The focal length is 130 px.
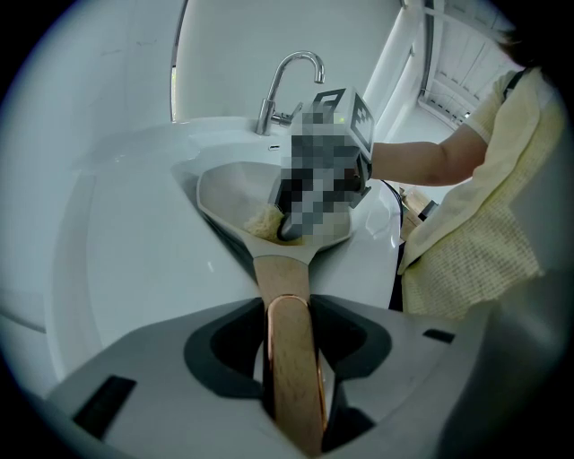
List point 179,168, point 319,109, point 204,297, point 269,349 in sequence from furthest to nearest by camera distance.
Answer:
point 179,168
point 319,109
point 204,297
point 269,349

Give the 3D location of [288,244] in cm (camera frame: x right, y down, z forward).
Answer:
(0.1, 1.7, 15.8)

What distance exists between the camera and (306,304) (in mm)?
92

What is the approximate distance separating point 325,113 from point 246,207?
0.237 m

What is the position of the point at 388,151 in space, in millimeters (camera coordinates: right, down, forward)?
(179, -138, 187)

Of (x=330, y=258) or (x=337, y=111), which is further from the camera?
(x=330, y=258)

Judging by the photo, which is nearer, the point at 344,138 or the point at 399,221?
the point at 344,138

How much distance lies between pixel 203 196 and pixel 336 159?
190 mm

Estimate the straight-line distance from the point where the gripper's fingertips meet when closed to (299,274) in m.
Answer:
0.015

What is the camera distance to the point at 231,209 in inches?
10.54

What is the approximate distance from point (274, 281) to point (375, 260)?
0.129 m

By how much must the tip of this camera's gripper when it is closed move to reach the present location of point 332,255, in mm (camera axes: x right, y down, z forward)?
(49, -20, 56)

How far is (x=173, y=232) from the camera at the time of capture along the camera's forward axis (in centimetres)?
12.2

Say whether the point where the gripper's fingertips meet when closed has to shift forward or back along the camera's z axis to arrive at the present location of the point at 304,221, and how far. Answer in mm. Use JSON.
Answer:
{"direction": "forward", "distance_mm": 37}

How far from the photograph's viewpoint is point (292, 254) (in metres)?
0.137

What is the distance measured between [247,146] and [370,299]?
0.404 m

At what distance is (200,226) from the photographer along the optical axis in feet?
0.447

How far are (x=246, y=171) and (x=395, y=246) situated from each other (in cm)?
35.7

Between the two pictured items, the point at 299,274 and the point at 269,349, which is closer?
the point at 269,349

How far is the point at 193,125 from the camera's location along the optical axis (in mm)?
243

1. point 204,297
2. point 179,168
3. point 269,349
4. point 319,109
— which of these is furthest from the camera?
point 179,168

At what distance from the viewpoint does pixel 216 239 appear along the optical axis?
0.132 meters

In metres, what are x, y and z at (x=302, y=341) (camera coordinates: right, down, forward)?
(0.009, 0.069, 0.069)

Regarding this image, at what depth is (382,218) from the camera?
0.239 metres

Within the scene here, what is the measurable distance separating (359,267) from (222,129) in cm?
44.2

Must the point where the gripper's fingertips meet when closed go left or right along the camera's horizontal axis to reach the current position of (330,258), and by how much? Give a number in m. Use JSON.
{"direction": "right", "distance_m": 0.045}

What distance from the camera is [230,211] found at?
0.260 m
